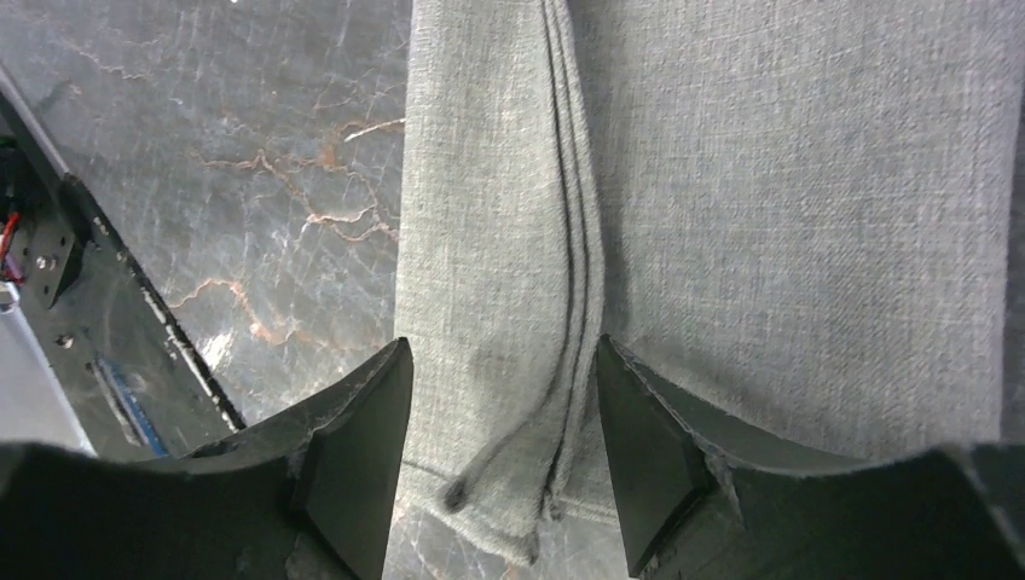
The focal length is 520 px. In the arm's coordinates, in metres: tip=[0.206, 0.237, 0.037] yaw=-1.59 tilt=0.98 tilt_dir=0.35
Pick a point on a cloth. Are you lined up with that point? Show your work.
Cloth: at (710, 174)
Where the gripper would land if lowered straight down: (532, 344)
Gap right in the picture ≈ 0.053 m
Gap up in the picture ≈ 0.049 m
Picture right, in the arm's axes = (cos(yaw), sin(yaw)) = (cos(-1.59), sin(-1.59)) = (-0.019, -1.000)
Picture up, in the arm's axes = (-sin(yaw), cos(yaw)) = (1.000, -0.019)
Move = gap right × picture right + gap up × picture up = 0.053 × (-0.019, -1.000) + 0.049 × (1.000, -0.019) = (0.048, -0.054) m
Goal = tip + move = (0.206, 0.237) + (0.048, -0.054) = (0.254, 0.183) m
Distance to move = √(0.048² + (-0.054)²) = 0.072 m
Lined up (within 0.02 m)? 0.072 ≥ 0.02, so no
